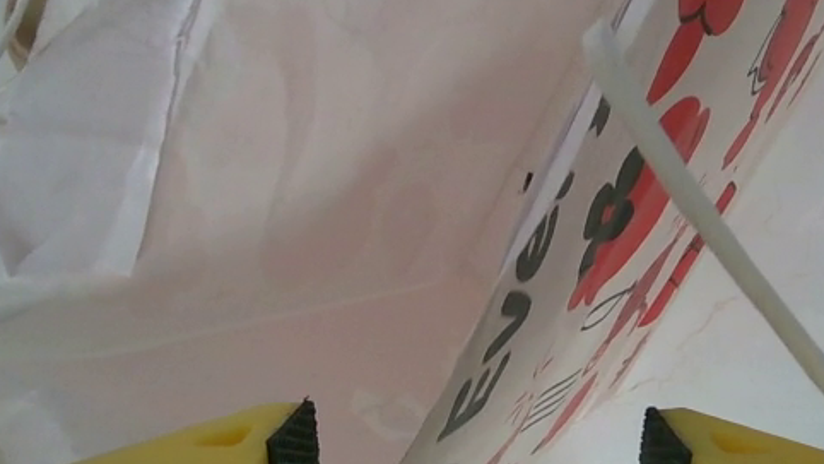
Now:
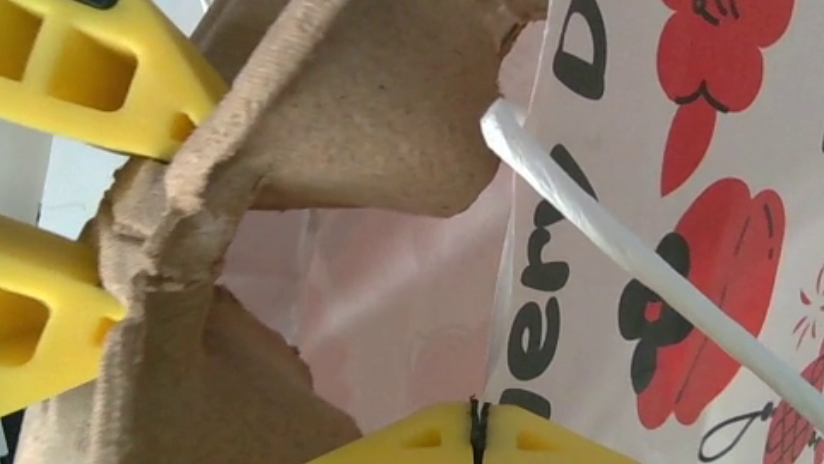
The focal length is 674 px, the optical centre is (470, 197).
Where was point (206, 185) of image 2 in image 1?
moved
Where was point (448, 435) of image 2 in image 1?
on the gripper
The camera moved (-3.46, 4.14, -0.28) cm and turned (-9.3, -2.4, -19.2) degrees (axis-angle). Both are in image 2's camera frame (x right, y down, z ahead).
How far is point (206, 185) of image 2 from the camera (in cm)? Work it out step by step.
Match in image 1: it moved, so can't triangulate
Estimated depth ≈ 7.9 cm
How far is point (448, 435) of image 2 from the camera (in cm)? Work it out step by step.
Match in image 1: it moves with the camera, so can't triangulate
Estimated depth ≈ 8.0 cm
